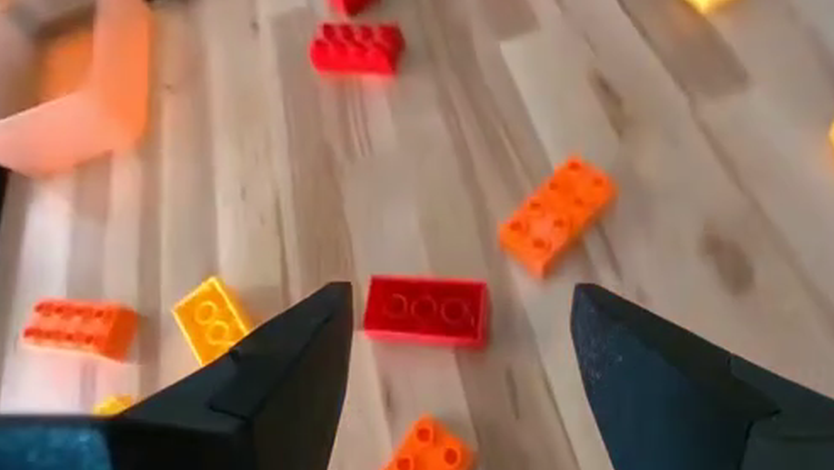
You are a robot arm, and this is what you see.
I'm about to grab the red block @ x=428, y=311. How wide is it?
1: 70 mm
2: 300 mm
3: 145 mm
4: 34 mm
4: 34 mm
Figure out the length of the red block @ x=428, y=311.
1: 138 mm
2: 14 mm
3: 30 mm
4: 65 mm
4: 65 mm
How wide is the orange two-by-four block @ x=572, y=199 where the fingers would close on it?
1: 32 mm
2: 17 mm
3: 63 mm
1: 32 mm
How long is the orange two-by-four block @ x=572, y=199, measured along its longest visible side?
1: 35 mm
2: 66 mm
2: 66 mm
